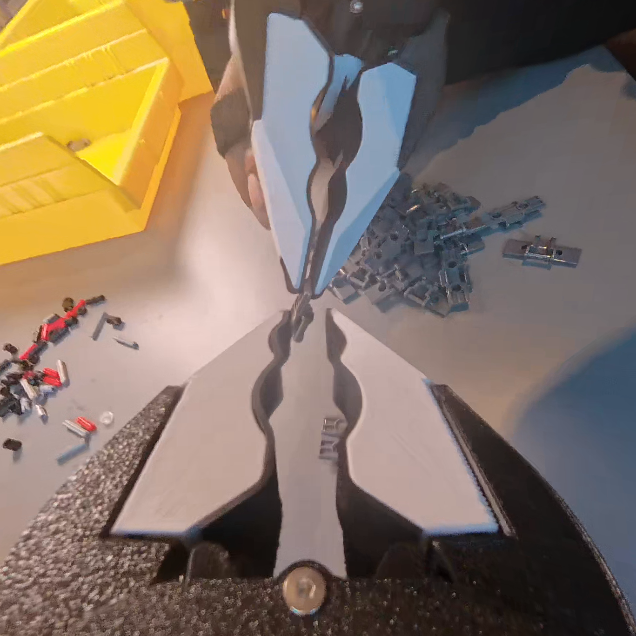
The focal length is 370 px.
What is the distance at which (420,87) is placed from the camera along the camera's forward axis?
0.170 meters

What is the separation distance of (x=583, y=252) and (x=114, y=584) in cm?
25.5

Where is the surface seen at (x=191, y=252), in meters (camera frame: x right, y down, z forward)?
(-0.106, -0.052, 0.318)

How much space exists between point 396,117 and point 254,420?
14.2 centimetres

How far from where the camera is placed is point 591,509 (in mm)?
150

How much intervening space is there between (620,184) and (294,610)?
0.287 m

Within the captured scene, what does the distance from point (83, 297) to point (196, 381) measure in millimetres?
288

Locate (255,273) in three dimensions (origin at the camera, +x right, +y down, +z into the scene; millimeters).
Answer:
(-47, -30, 282)

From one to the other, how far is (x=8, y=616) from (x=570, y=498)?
0.188 m

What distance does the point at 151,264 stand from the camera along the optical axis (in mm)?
324

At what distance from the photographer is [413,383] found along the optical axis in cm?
9.6

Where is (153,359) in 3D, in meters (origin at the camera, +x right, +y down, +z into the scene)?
(-0.118, 0.032, 0.264)

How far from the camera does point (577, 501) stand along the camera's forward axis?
152mm

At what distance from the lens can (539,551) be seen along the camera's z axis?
5.8cm

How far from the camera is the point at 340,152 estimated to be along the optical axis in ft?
0.627

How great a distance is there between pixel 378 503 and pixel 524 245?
0.209 m

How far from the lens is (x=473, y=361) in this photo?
0.199 meters

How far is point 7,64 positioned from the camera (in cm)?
42.2
